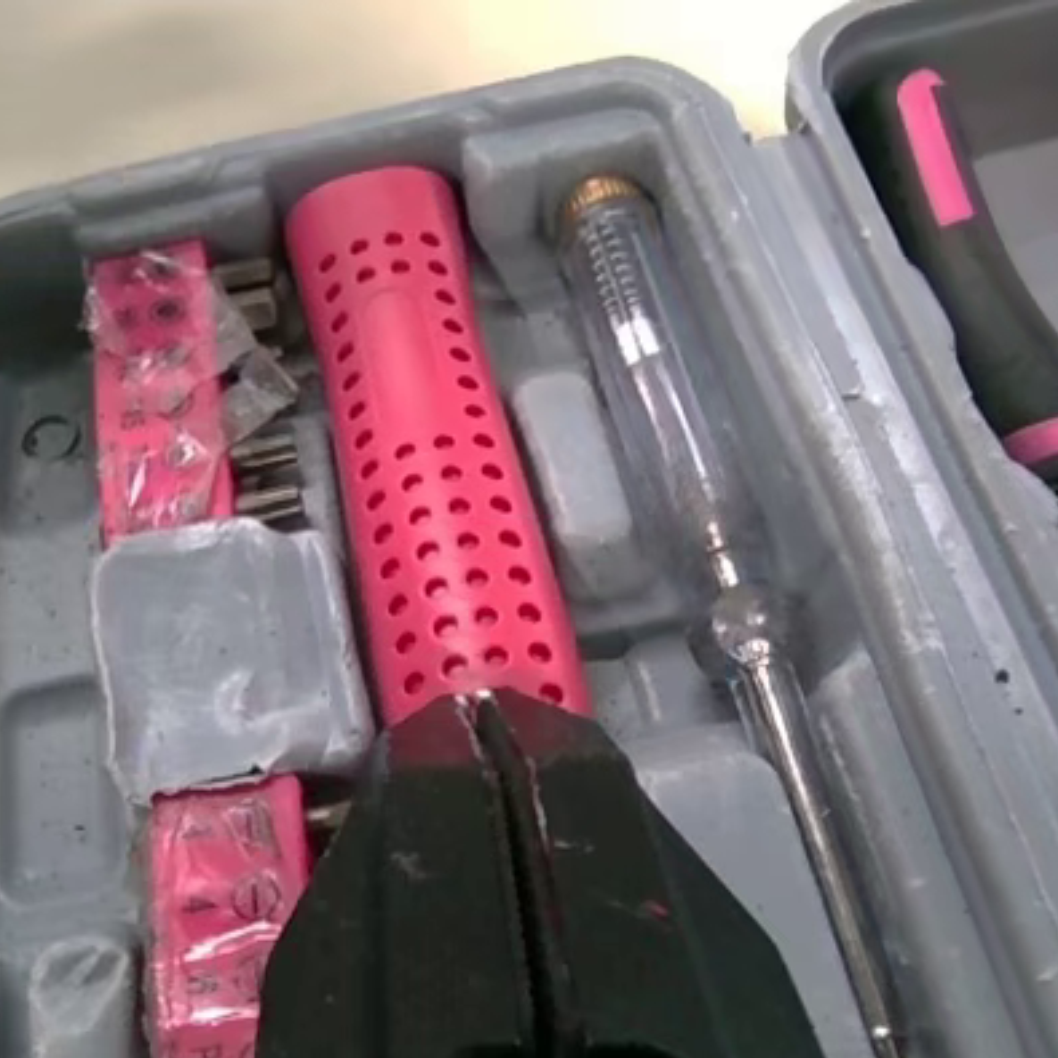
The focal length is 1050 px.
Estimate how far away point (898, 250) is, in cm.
12.1
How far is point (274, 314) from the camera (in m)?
0.140
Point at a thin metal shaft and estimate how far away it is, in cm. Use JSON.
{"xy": [665, 395], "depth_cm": 12.2}
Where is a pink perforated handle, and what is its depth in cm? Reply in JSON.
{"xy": [464, 603], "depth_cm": 11.3}
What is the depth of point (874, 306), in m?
0.118
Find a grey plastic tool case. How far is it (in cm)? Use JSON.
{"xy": [1045, 858], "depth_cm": 8.9}
